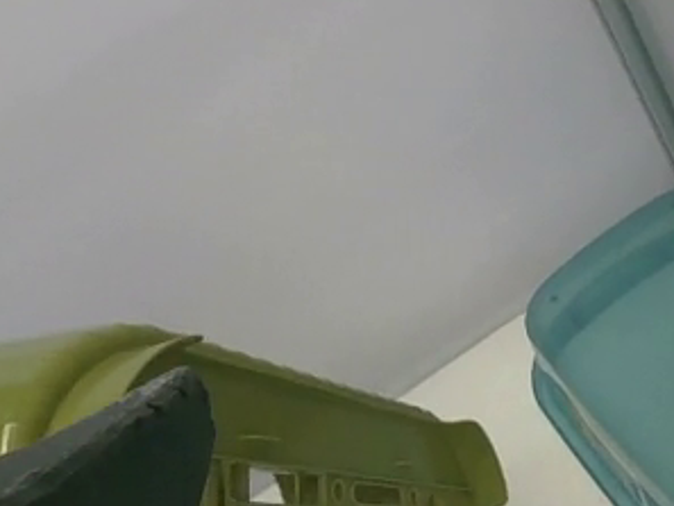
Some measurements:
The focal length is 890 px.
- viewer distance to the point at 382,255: 828 mm
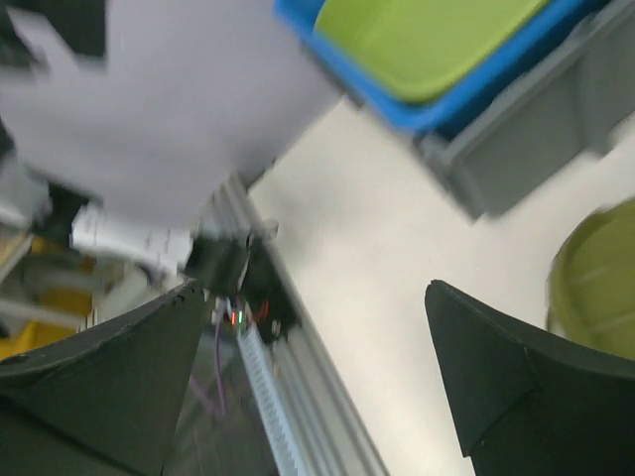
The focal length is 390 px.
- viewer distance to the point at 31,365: 66 mm
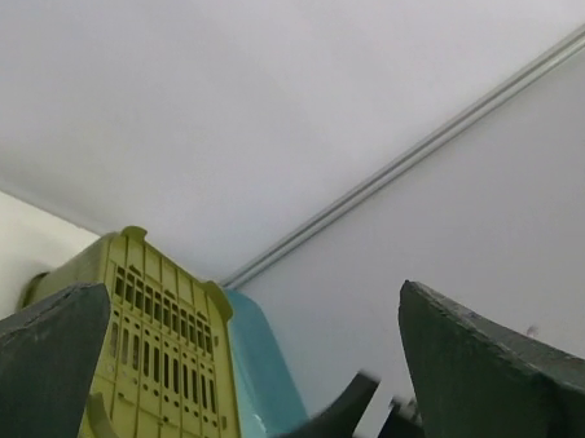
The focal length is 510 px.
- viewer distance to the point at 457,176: 1026 mm
